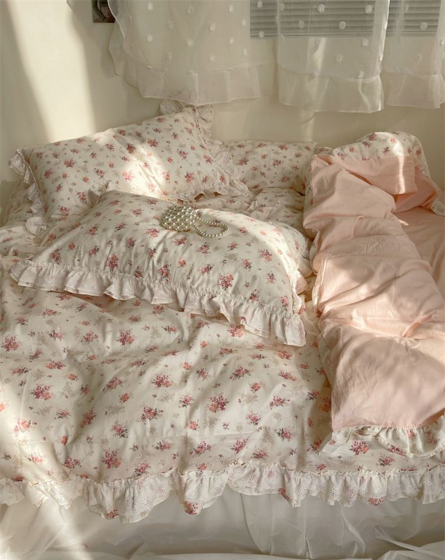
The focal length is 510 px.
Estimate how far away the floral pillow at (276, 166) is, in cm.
187.8
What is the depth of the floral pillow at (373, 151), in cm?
175.0
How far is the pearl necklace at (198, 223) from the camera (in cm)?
124.5
